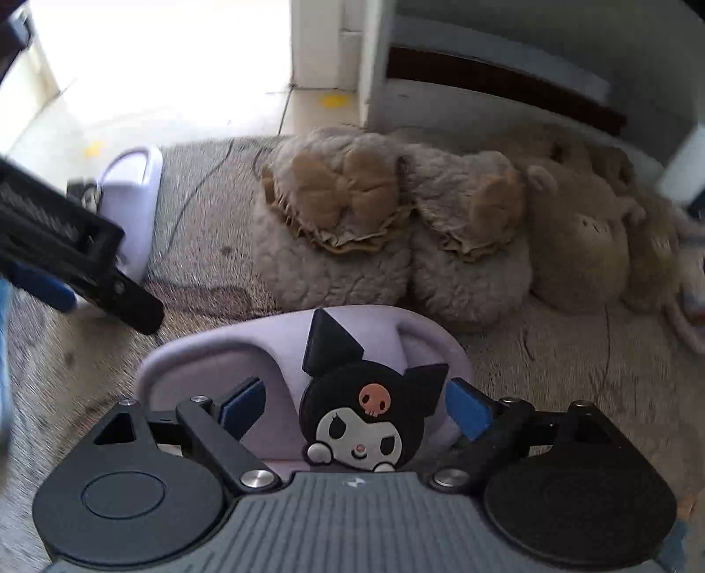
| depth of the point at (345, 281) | 23.7 cm |
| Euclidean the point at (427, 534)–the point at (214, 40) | 74.8 cm |
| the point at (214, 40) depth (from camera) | 44.4 cm |
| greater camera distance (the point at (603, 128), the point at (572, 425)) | the point at (603, 128) |
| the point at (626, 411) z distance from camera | 19.1 cm |
